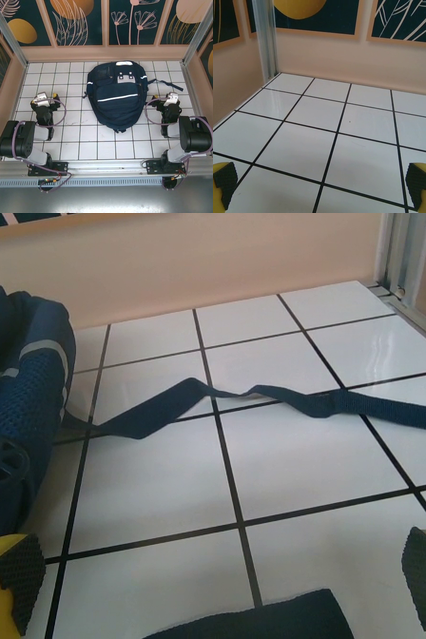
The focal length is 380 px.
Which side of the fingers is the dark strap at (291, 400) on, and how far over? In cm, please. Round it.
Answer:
right 5 cm
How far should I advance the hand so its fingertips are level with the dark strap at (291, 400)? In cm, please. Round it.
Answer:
approx. 19 cm
